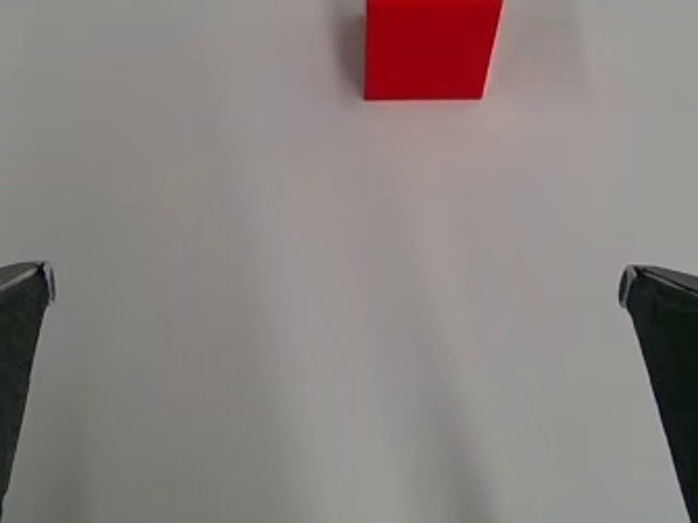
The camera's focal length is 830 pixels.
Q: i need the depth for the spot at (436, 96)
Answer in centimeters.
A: About 20.7 cm
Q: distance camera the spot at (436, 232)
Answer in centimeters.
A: About 19.5 cm
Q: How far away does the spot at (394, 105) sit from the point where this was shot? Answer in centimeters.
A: About 21.3 cm
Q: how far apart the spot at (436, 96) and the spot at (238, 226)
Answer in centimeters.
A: About 5.9 cm
